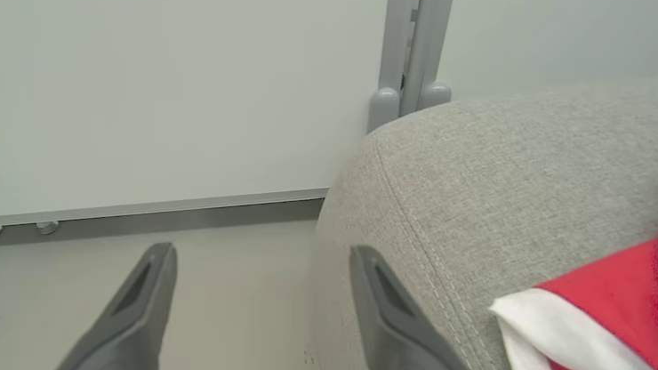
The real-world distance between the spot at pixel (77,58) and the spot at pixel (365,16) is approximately 36.9 centimeters.
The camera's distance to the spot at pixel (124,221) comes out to 79.2 centimeters.
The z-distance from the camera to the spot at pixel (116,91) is 58.3 centimeters.
